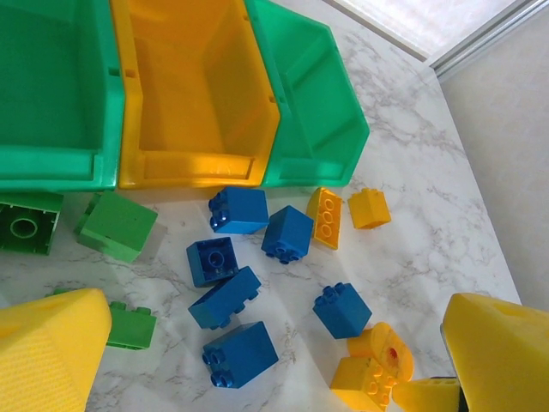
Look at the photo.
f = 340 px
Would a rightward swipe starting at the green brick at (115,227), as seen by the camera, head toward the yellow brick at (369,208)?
Yes.

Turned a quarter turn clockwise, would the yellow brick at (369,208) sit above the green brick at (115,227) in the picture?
No.

